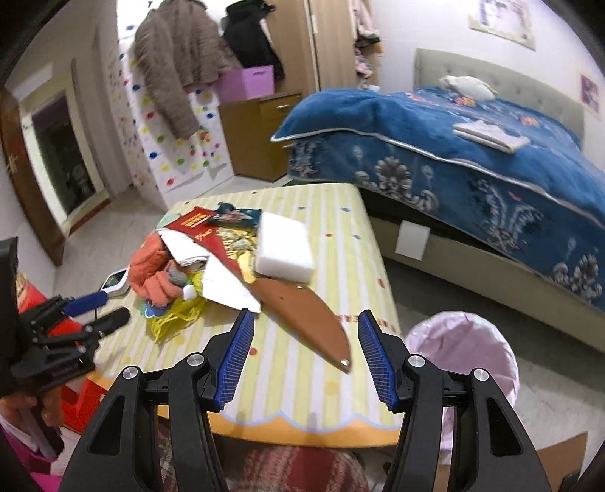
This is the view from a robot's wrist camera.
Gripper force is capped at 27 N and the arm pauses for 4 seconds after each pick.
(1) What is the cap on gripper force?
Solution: The gripper force is capped at 27 N.
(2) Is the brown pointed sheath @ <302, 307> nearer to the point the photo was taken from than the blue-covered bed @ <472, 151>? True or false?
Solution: true
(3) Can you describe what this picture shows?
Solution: It shows a bedroom with a cluttered small table in front of a bed, a lined bin beside the table, and black grippers with ridged finger pads in the foreground.
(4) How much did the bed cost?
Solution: Can't tell from the photo.
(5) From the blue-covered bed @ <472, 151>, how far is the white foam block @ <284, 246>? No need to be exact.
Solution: 0.42 m
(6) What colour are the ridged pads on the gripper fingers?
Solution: The ridged pads are blue.
